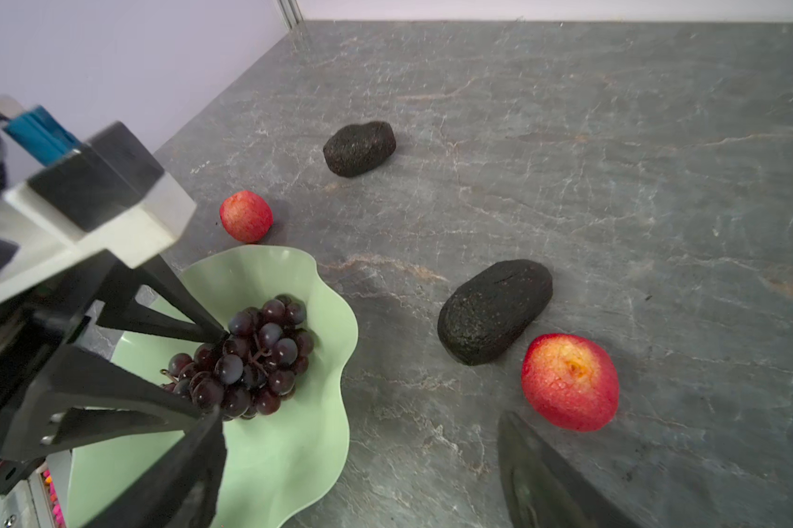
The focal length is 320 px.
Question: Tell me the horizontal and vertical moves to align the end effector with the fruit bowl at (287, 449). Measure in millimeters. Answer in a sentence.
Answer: Go 52 millimeters to the left and 149 millimeters down.

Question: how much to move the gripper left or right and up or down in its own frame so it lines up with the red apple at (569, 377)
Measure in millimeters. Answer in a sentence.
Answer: Aligning the claw with the red apple at (569, 377) in the gripper frame takes 121 millimeters to the right and 53 millimeters down.

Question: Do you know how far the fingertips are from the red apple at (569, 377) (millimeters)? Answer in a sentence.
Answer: The fingertips are 148 millimeters from the red apple at (569, 377).

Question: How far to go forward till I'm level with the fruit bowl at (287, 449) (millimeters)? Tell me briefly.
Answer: About 91 millimeters.

